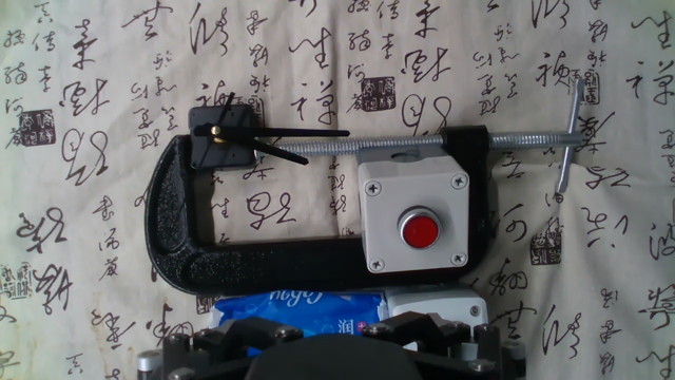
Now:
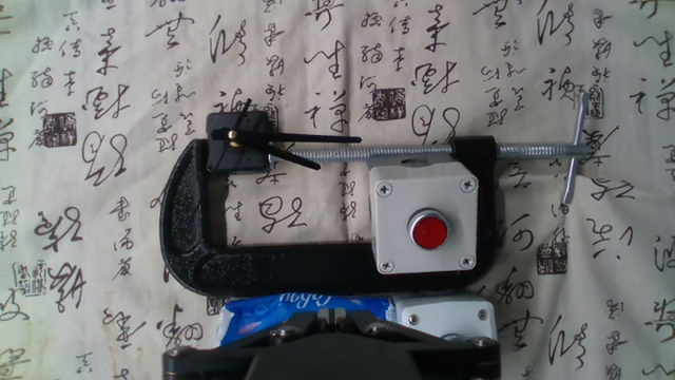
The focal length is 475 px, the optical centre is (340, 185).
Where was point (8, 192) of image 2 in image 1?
out of view
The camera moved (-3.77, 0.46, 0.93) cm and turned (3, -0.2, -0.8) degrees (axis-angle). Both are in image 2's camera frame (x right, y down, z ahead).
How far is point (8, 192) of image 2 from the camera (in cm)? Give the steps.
Match in image 1: out of view, so can't triangulate
Depth ~ 41.0 cm
